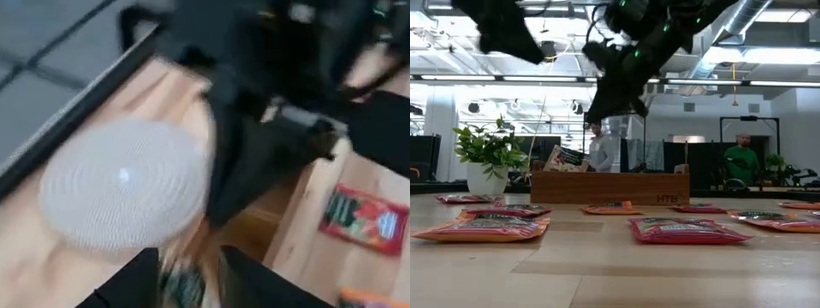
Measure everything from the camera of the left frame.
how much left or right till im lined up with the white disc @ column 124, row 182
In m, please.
0.050 m to the left.

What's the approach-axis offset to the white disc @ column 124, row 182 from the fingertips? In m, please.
Around 0.302 m.

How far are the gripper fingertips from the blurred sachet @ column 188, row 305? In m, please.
Around 0.163 m.

